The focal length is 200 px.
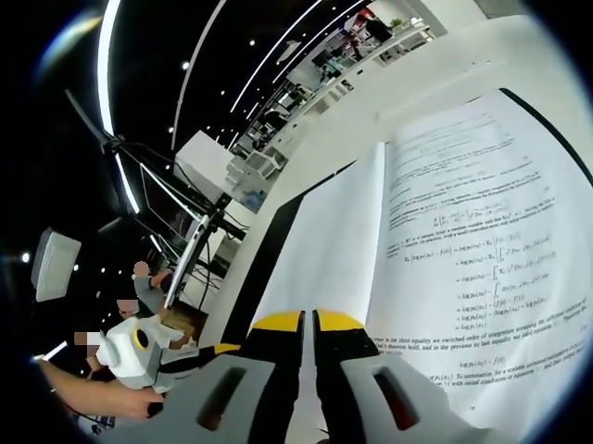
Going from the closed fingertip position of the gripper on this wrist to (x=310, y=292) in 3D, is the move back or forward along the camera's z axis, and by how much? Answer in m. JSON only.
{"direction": "forward", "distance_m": 0.059}

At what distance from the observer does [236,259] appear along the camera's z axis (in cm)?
50.6

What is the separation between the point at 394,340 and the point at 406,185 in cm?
12.7

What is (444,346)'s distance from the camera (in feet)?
0.213

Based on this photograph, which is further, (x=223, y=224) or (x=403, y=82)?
(x=223, y=224)

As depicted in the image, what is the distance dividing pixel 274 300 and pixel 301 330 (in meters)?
0.158

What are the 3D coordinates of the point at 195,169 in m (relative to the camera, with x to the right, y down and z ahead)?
(-2.436, -1.258, 3.730)

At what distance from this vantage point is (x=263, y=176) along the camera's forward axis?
10.763ft

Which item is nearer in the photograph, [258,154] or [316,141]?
[316,141]

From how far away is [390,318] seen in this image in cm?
10.1

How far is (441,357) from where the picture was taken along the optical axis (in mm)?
62

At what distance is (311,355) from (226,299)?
324 mm

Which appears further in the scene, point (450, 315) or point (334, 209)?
point (334, 209)

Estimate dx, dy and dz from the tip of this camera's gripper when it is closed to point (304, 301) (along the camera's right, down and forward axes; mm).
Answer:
(-4, 13, 59)

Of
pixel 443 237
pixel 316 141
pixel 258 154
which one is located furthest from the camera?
pixel 258 154

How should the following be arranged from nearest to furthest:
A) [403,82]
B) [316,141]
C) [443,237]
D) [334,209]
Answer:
[443,237] → [334,209] → [403,82] → [316,141]

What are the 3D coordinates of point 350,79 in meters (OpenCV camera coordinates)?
(0.510, -1.634, 1.672)

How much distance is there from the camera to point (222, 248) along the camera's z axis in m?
1.916

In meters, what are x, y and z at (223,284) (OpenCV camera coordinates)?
(-0.218, 0.157, 0.479)

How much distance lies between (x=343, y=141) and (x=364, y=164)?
17.7 cm

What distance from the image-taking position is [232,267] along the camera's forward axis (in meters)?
0.506

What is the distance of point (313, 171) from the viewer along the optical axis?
0.419 m

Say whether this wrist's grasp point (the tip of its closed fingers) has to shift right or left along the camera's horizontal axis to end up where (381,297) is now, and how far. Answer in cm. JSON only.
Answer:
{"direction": "right", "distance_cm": 4.7}

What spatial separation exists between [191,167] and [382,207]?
15.135 feet

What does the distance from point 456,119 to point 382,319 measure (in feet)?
0.678

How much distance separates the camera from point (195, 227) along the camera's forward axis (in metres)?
0.482

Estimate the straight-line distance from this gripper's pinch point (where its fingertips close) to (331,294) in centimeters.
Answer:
3.8
